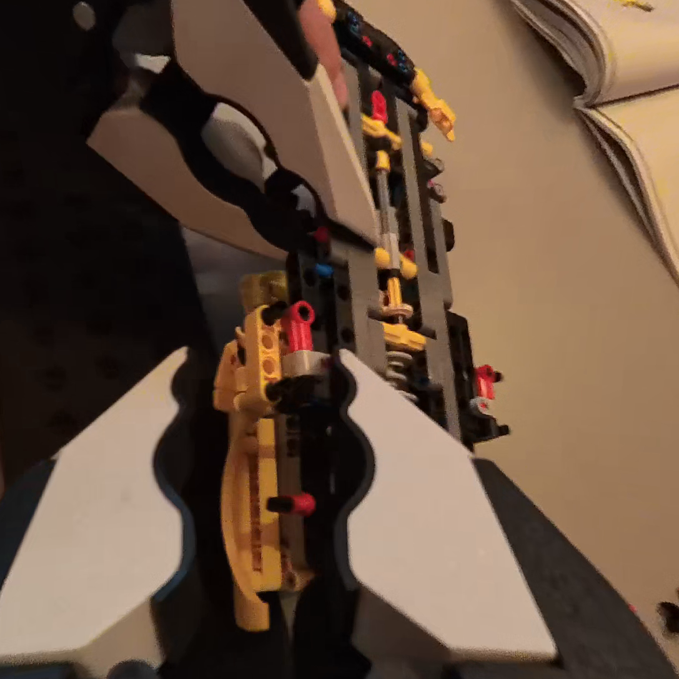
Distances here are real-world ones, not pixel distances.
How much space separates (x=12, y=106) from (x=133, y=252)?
3.37 inches

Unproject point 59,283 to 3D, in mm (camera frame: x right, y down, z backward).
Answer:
(-131, -24, -221)

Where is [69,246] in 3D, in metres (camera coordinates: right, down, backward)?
(-0.130, -0.042, -0.229)

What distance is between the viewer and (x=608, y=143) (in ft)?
1.21

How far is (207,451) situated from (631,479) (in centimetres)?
22.2

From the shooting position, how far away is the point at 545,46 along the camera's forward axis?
398 millimetres

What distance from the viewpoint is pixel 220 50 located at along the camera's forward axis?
0.492 feet

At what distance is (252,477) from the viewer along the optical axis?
164 millimetres

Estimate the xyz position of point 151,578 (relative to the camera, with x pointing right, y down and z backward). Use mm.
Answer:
(-27, 34, -64)

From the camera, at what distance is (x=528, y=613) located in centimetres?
6.6

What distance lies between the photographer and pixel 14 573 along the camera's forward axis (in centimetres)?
6.2

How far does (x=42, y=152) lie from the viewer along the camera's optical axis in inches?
9.64

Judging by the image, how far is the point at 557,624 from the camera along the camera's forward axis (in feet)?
0.21

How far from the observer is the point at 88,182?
0.24 metres
